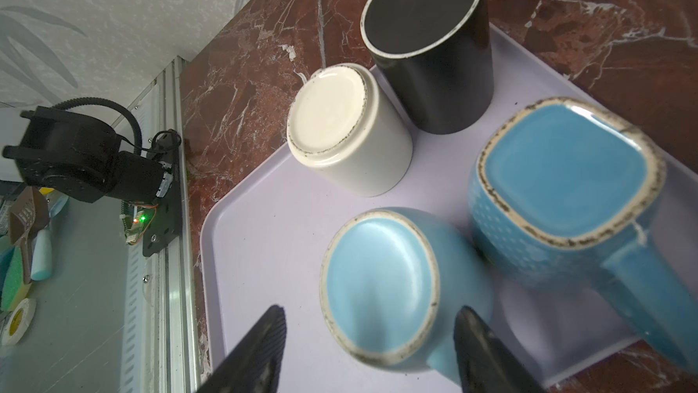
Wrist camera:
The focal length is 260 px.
Sweeping your eyes across the image from left to right, which do you reach first, the cream mug near x=329, y=120 or the dotted blue mug near x=566, y=174? The cream mug
Would it be wrong to say the dotted blue mug near x=566, y=174 is in the right half of the picture? No
In a depth map coloured red for near and blue for far, would the light blue mug near x=378, y=283 be redder than the cream mug near x=329, y=120? Yes
Advising a photographer using on-camera flash on two matching objects: which risks being underexposed, the cream mug near x=329, y=120 or the light blue mug near x=378, y=283? The cream mug
